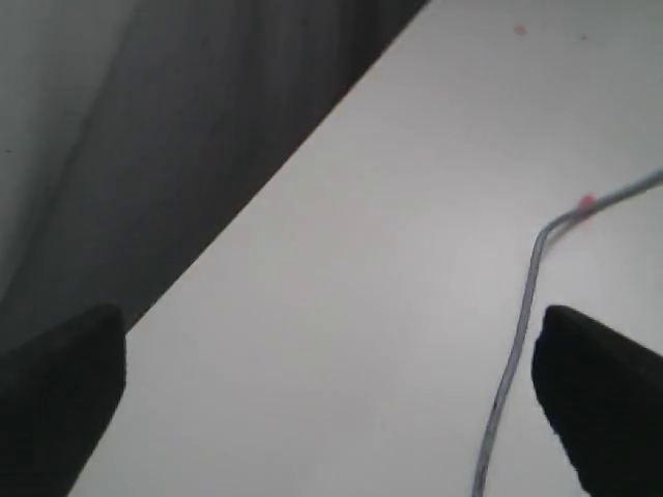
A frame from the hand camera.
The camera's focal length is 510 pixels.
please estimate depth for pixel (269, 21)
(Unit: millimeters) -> 887
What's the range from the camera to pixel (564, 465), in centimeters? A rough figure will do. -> 37
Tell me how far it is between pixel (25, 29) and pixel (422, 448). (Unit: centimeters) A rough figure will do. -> 60
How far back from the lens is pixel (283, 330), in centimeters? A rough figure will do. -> 48
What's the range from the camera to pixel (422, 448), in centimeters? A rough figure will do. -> 39
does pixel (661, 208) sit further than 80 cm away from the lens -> no
